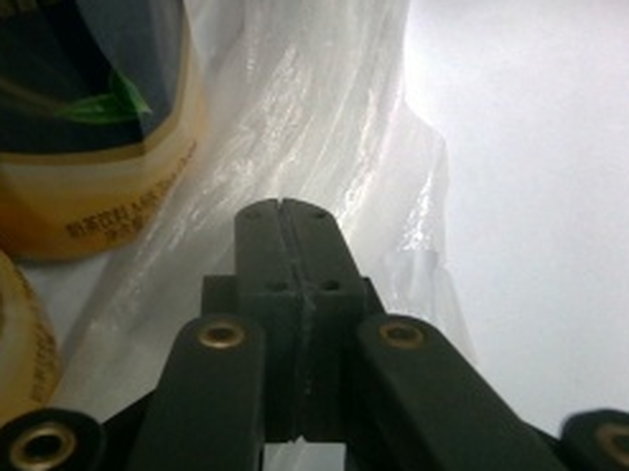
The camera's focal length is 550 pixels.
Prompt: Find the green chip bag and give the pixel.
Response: green chip bag not found

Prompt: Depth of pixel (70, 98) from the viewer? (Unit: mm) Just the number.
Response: 77

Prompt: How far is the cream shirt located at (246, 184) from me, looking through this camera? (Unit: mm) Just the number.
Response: not in this picture

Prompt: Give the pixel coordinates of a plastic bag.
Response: (299, 70)

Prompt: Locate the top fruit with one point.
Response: no top fruit in this image

